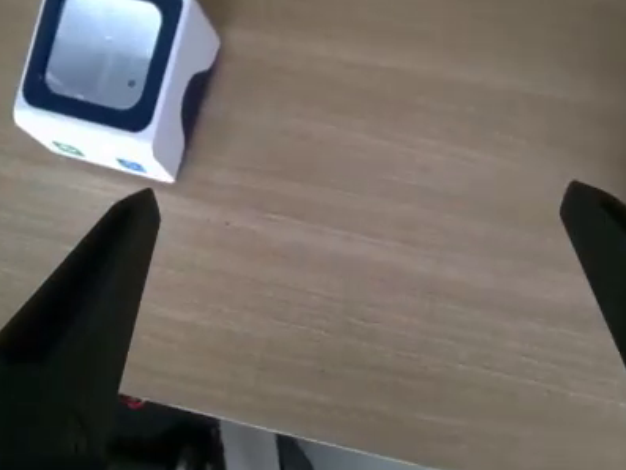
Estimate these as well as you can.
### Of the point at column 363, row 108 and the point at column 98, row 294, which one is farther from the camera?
the point at column 363, row 108

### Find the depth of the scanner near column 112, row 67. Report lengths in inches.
12.4 inches

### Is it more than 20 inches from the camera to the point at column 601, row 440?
nope

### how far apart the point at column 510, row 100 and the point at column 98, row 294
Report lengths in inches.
13.4 inches

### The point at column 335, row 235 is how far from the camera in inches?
13.9 inches

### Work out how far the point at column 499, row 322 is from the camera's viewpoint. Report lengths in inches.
13.4 inches

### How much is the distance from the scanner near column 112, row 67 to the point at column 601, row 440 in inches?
15.3 inches

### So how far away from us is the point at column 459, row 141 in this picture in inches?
14.2 inches

